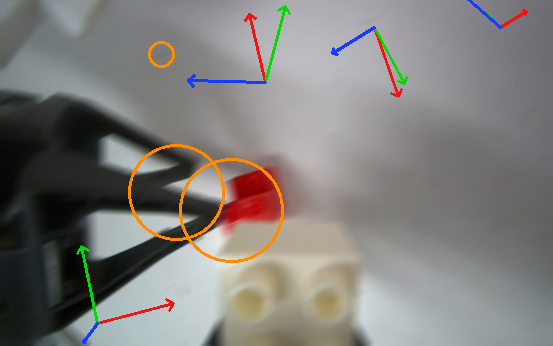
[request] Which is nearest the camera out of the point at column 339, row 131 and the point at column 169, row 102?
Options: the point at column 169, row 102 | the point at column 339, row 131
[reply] the point at column 339, row 131
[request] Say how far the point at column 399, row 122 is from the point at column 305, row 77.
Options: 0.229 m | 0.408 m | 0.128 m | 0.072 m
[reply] 0.072 m
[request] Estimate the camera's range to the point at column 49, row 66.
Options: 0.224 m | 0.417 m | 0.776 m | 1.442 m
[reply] 0.224 m
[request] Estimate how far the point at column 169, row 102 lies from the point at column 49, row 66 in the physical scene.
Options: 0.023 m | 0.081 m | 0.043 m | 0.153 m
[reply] 0.153 m
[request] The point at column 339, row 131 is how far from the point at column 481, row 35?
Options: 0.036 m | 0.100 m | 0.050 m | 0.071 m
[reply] 0.100 m
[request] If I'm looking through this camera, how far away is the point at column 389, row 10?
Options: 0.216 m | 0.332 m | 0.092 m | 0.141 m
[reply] 0.141 m
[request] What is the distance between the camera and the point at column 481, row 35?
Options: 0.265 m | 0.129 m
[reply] 0.129 m
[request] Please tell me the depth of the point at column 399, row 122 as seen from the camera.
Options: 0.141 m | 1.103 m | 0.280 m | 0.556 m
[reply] 0.141 m
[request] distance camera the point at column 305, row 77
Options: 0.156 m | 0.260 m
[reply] 0.156 m
